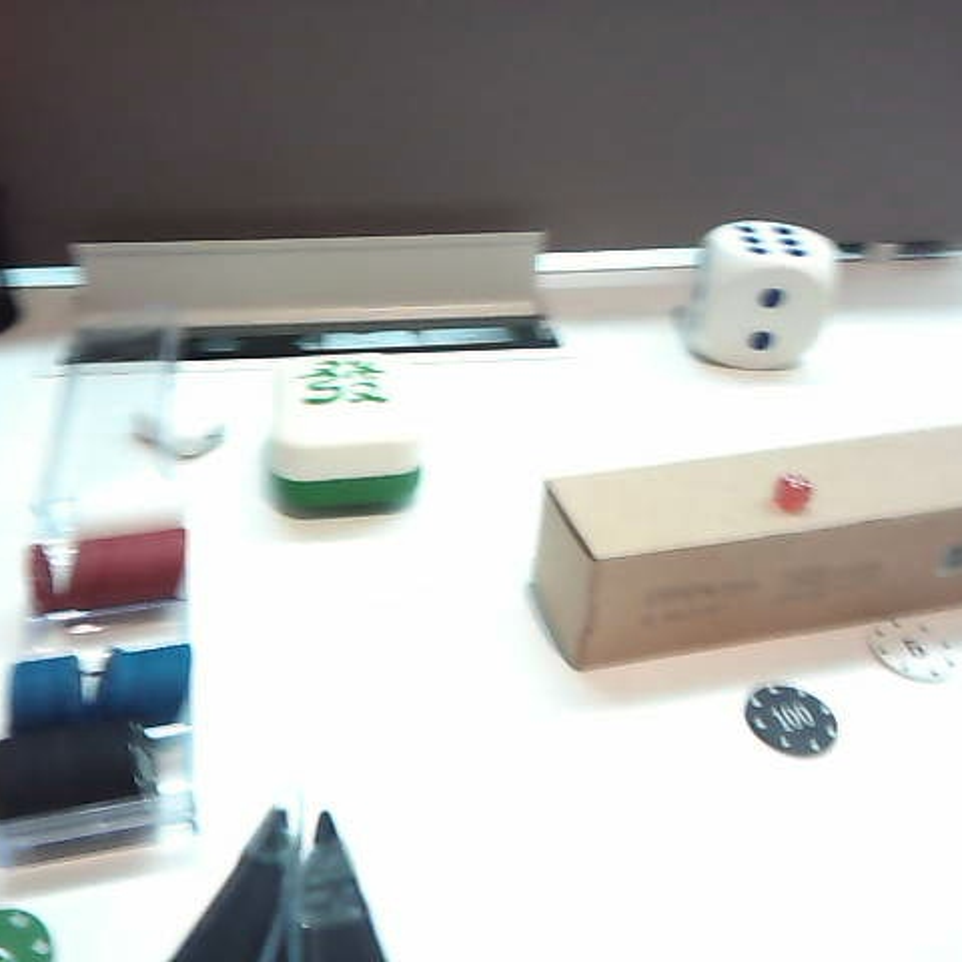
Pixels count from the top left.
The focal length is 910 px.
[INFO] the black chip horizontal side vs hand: right
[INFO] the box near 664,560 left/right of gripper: right
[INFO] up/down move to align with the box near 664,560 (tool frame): 141 mm down
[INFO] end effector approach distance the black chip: 237 mm
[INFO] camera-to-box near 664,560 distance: 395 mm
